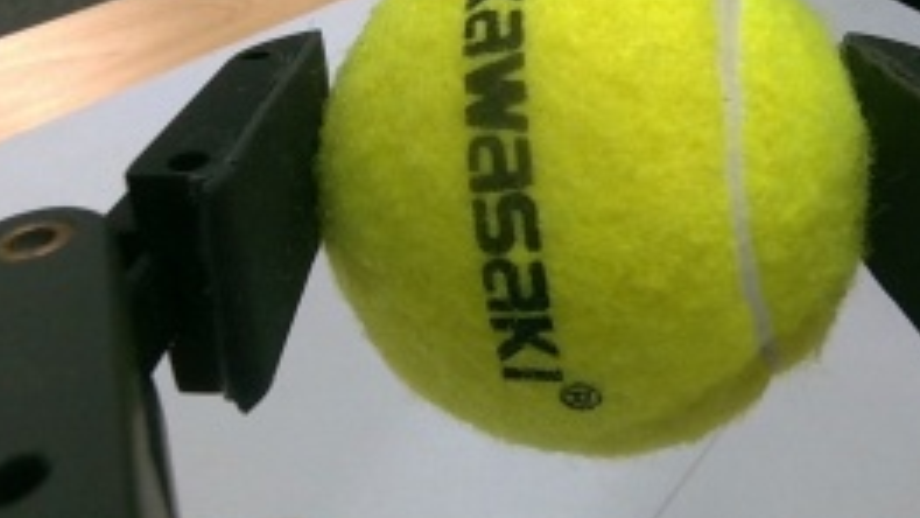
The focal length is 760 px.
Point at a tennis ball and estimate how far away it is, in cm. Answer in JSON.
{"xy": [596, 134], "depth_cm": 6.2}
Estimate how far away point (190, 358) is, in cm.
7.7
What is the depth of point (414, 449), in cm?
26.0
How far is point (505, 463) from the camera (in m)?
0.26
